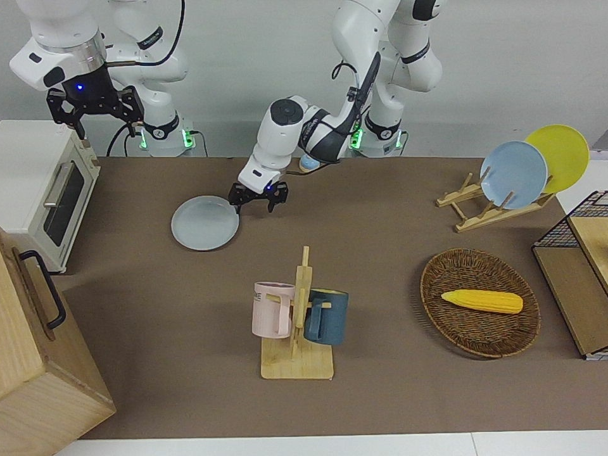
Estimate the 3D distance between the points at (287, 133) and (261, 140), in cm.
6.6
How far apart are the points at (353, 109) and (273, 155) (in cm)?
20.2
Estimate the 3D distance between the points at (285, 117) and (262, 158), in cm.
11.5
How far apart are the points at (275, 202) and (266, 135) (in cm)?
26.3
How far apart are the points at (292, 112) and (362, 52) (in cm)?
19.9
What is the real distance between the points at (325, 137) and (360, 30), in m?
0.225
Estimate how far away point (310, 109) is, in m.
0.867
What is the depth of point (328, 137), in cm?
84.7
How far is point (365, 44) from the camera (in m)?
0.809
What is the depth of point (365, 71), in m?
0.825
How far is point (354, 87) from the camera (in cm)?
83.7
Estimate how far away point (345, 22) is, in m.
0.804
